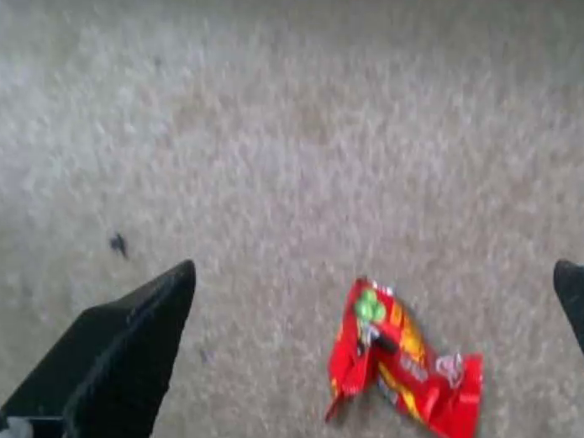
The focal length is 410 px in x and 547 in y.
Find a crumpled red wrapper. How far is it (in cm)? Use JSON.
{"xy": [405, 361], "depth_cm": 19.8}
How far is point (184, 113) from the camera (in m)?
0.277
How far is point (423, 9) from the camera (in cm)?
28.9
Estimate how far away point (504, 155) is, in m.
0.248
